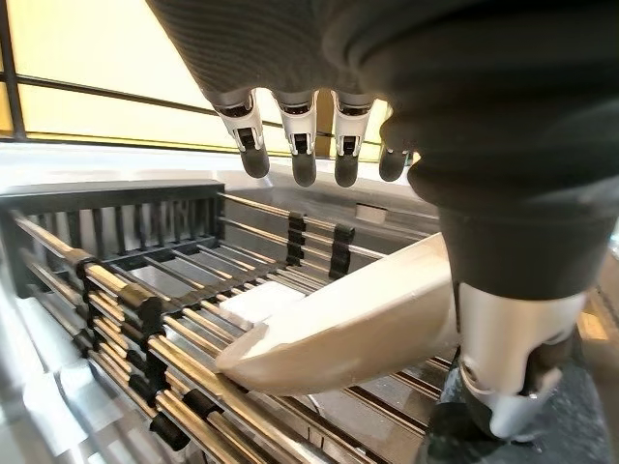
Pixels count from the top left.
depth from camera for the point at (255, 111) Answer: Around 14.0 centimeters
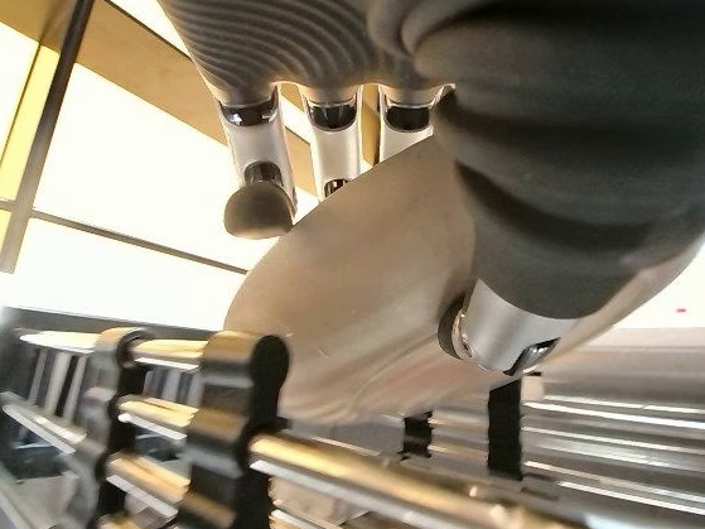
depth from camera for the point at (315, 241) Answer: Around 11.3 centimeters
